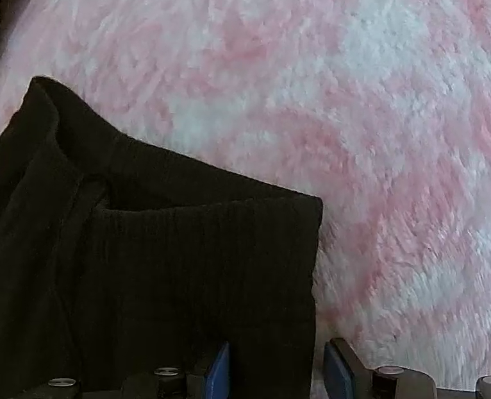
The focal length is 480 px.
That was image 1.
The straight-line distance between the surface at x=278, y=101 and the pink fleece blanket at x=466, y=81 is 3 inches.
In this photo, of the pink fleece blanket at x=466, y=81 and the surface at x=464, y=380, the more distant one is the pink fleece blanket at x=466, y=81.
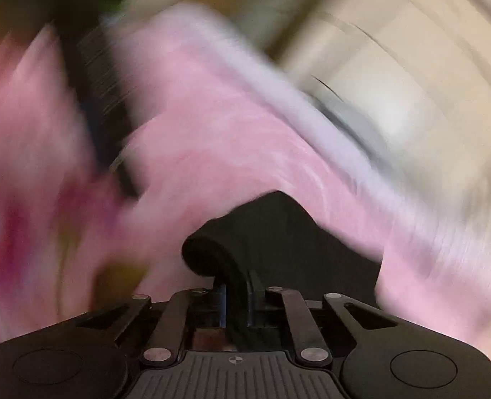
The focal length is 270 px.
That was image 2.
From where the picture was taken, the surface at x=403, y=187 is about 30 inches away.
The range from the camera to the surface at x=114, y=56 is 4 inches.
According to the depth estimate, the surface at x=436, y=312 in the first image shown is 5 inches from the camera.
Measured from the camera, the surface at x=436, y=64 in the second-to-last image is 6 inches away.
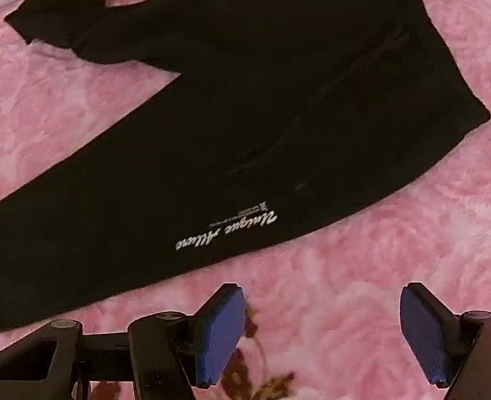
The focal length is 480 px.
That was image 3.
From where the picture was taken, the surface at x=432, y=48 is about 19 inches away.
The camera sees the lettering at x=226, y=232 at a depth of 18 inches.
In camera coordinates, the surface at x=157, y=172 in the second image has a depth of 9 inches.
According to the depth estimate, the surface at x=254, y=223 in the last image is 18 inches from the camera.
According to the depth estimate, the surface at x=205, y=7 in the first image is 11 inches from the camera.
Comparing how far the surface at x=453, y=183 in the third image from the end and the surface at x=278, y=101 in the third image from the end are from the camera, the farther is the surface at x=278, y=101 in the third image from the end.
